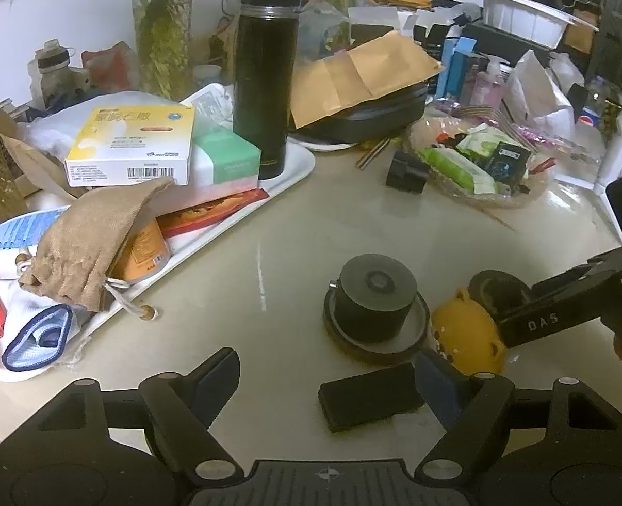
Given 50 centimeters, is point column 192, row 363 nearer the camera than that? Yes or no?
Yes.

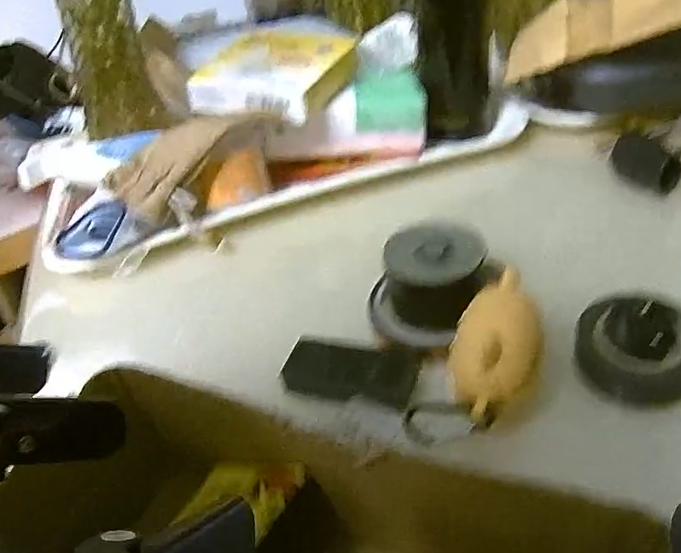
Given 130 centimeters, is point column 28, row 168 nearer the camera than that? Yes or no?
Yes.

